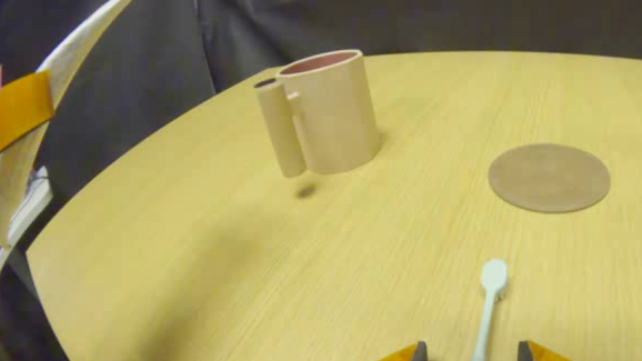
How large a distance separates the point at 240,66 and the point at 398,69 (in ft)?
2.07

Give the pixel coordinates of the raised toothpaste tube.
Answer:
[71, 37]

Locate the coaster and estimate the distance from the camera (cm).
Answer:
(549, 177), 22.0 cm

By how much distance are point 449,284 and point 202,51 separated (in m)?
1.17

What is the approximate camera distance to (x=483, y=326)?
139mm

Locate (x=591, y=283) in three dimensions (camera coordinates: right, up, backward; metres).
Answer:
(0.134, -0.063, -0.136)

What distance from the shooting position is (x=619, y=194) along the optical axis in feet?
0.58

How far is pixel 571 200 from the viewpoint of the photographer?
19.1 cm

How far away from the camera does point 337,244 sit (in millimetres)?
237

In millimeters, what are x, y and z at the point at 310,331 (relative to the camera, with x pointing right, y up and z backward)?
(-13, -92, -183)

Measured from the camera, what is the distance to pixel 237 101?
694 mm

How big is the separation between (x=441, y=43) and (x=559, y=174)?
53.2 centimetres

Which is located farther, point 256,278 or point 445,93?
point 445,93

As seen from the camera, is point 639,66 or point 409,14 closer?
point 639,66

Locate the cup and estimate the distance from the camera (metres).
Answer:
(325, 111), 0.285 metres

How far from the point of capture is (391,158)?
0.31m

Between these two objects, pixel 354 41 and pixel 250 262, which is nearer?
pixel 250 262

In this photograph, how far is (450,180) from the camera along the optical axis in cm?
25.7

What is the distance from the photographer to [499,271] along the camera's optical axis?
16.0 centimetres

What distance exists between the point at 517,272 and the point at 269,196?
221 mm
